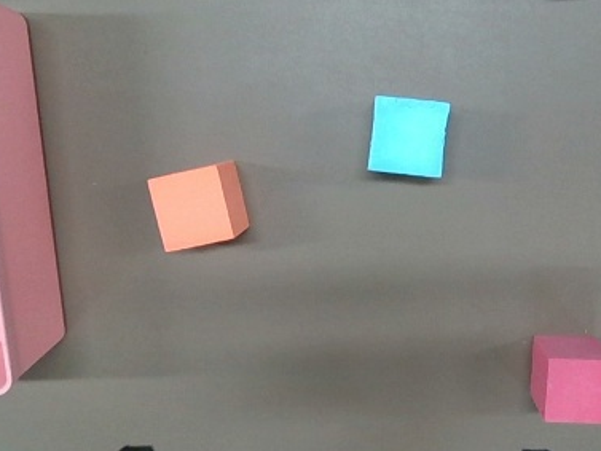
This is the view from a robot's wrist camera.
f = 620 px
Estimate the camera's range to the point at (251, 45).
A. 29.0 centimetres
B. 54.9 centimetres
B. 54.9 centimetres
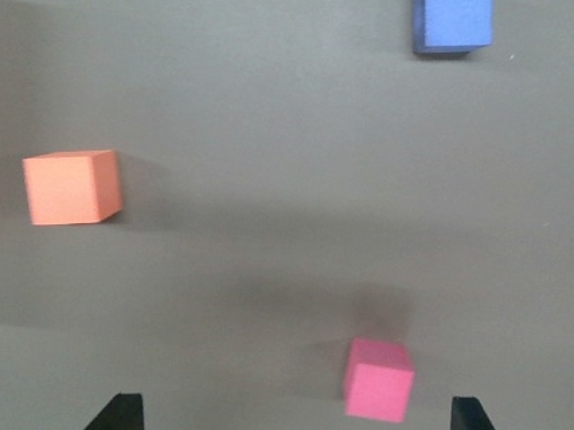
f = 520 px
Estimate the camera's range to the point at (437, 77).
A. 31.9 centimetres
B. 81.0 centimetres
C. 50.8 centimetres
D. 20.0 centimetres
C. 50.8 centimetres
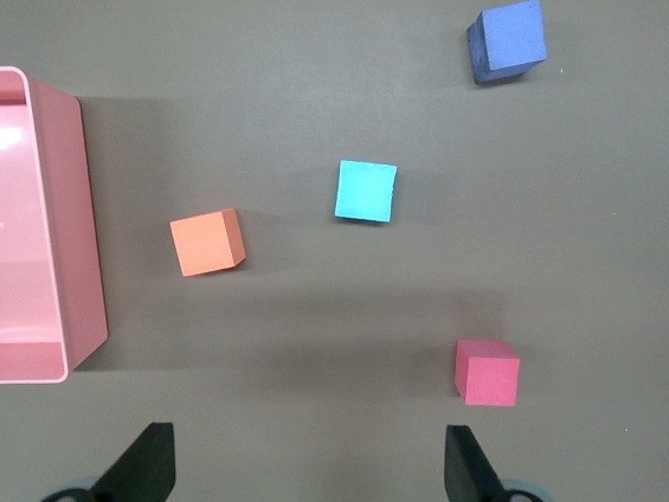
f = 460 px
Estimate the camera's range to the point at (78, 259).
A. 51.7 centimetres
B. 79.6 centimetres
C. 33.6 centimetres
A. 51.7 centimetres
